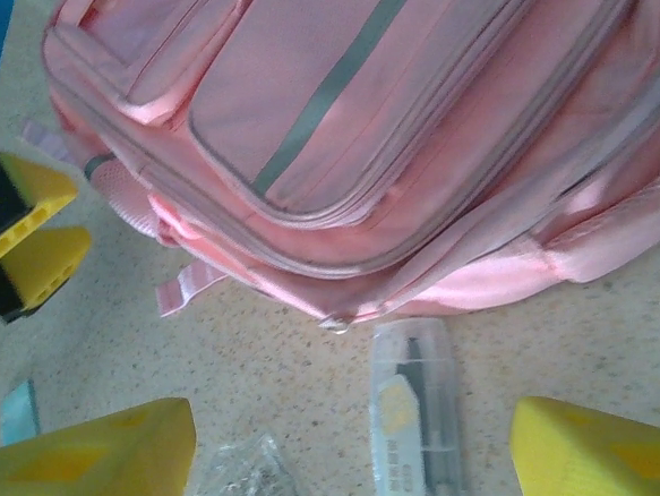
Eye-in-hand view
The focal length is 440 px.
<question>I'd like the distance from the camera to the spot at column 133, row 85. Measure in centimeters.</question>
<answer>The spot at column 133, row 85 sits about 28.1 cm away.</answer>
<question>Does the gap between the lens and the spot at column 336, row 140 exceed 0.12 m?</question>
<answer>Yes</answer>
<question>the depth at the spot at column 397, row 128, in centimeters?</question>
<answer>Around 18.6 cm.</answer>
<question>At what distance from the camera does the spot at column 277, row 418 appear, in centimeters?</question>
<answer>That's 28.6 cm.</answer>
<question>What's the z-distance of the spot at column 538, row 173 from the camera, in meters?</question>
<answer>That's 0.166 m.</answer>
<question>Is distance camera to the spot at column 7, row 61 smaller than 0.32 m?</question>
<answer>No</answer>
